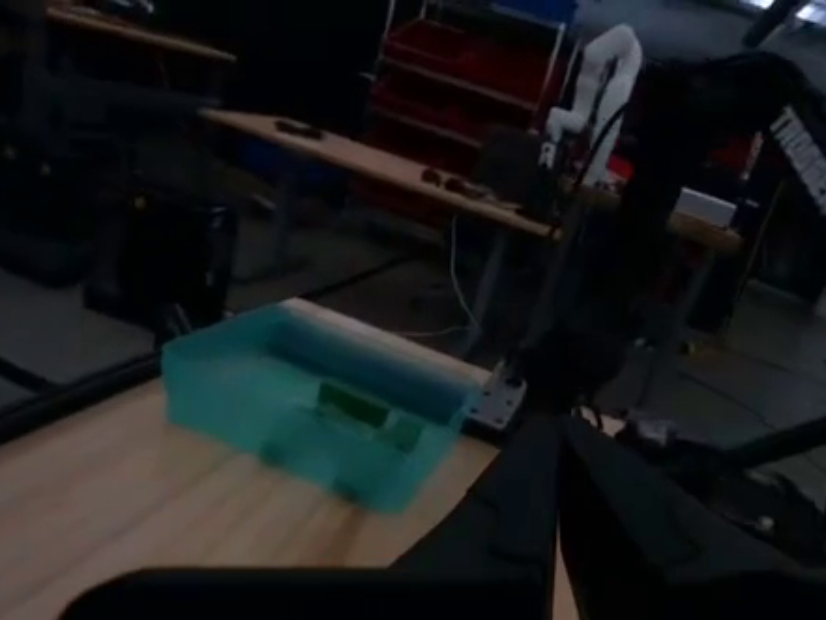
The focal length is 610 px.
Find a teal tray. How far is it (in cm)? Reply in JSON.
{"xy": [369, 392], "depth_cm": 66.7}
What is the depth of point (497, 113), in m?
3.746
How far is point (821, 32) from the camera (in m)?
4.268
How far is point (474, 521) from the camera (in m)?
0.067
